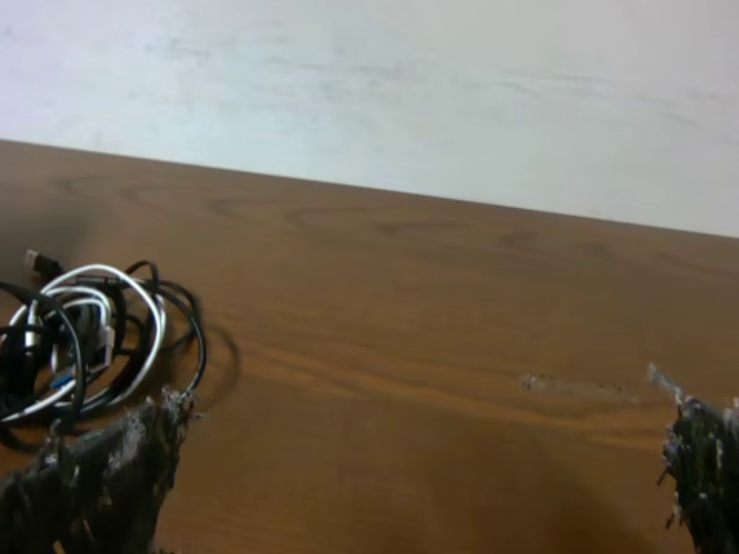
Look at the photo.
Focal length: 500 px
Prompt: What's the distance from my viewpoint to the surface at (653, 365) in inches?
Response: 14.1

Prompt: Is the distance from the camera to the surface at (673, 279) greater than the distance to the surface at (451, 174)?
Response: no

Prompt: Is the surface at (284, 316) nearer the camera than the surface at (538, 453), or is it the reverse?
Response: surface at (538, 453)

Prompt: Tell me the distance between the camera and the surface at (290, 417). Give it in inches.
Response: 12.3

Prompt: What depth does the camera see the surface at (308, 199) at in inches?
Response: 23.2

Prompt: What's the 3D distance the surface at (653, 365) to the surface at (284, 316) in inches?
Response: 11.2

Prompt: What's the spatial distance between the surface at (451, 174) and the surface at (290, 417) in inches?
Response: 14.6

